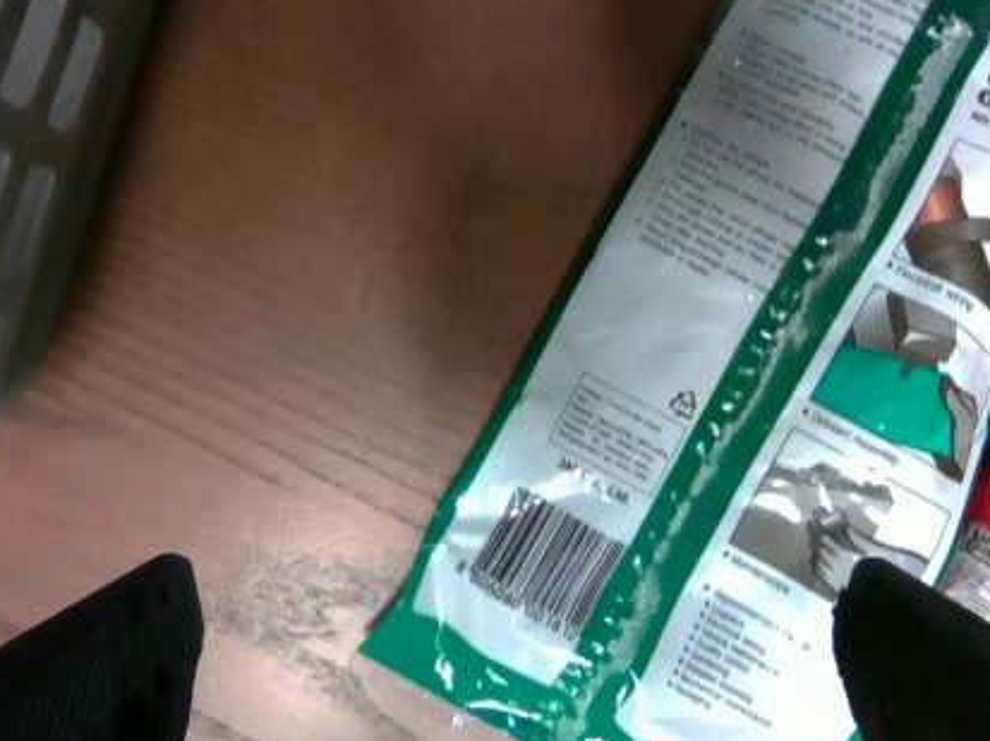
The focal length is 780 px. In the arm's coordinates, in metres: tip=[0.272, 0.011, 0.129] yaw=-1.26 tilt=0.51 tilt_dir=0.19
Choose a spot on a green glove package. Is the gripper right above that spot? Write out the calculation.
Green glove package: at (952, 61)
Where the gripper would land: (479, 462)
Gap right in the image ≈ 0.137 m
Gap up in the image ≈ 0.118 m
Image right, in the arm's axes = (cos(yaw), sin(yaw)) = (cos(-1.26), sin(-1.26)) = (0.306, -0.952)
Image up, in the arm's axes = (-sin(yaw), cos(yaw)) = (0.952, 0.306)
Move = gap right × image right + gap up × image up = 0.137 × (0.306, -0.952) + 0.118 × (0.952, 0.306) = (0.154, -0.094) m
Target = tip + move = (0.272, 0.011) + (0.154, -0.094) = (0.426, -0.083) m
Length of the move = √(0.154² + (-0.094)²) = 0.180 m
Lined up (within 0.02 m)? 0.180 ≥ 0.02, so no
